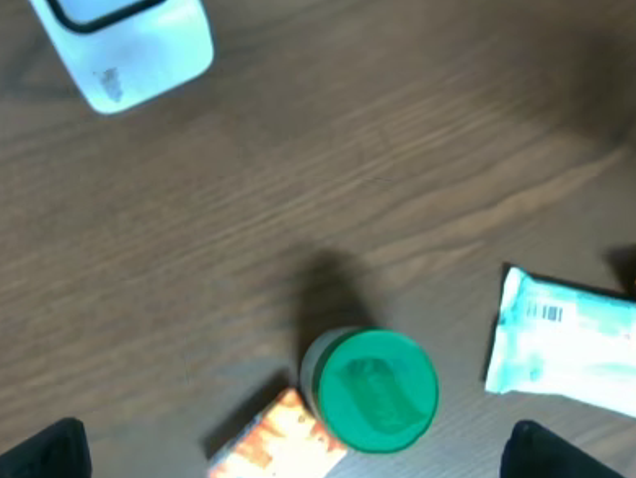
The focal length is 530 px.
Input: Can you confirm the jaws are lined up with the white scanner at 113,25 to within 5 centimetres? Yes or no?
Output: no
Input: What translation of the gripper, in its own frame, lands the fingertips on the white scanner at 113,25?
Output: left 10.4 centimetres, up 6.1 centimetres, forward 26.3 centimetres
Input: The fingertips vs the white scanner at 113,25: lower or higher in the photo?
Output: lower
